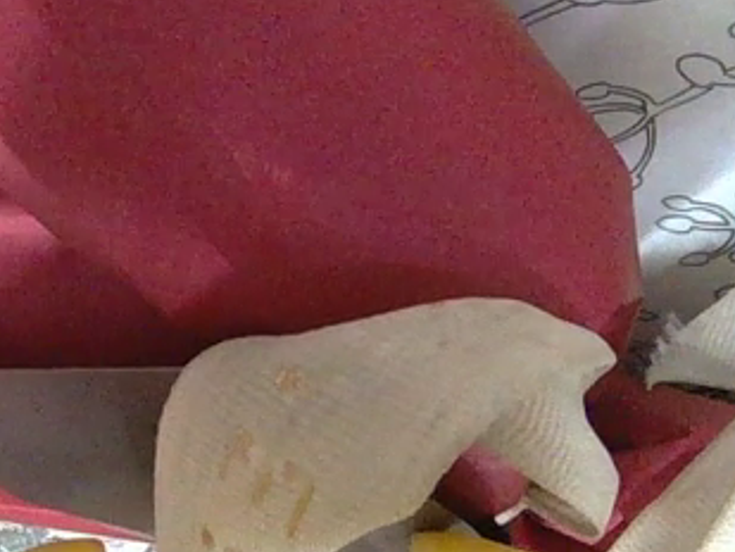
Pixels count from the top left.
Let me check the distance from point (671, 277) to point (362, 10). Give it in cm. ~8.0 centimeters
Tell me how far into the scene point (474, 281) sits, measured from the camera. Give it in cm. ~8.9 centimeters
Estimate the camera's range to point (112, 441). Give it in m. ~0.101 meters
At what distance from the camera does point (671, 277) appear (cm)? ~14.2 centimeters
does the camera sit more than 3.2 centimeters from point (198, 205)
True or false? True
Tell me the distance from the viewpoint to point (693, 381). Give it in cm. ~15.2 centimeters
